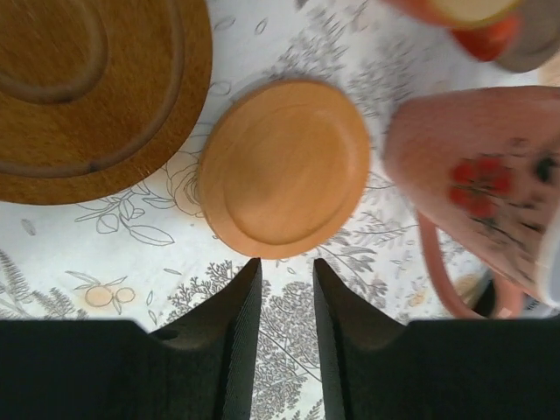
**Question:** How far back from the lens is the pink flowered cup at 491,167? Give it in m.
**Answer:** 0.133 metres

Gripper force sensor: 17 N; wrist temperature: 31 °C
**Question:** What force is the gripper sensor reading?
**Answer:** The gripper force sensor reads 17 N.

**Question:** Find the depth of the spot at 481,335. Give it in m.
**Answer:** 0.033 metres

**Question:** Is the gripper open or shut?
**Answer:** Open

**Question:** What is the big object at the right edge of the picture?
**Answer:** A pink mug with red flowers

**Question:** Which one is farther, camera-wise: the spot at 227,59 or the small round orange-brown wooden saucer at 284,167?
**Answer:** the small round orange-brown wooden saucer at 284,167

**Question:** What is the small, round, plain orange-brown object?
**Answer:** A saucer

